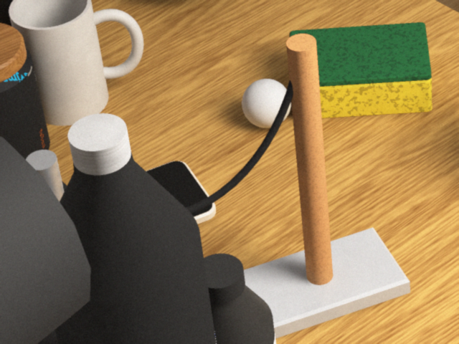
Which is further into the scene, point (72,225) or point (253,113)? -> point (253,113)
Compare the mug at (71,54) with point (295,92): which one is closer to the camera? -> point (295,92)
What depth does the camera see the sponge at (373,69) at (centimetres)? Digits only. -> 124.9
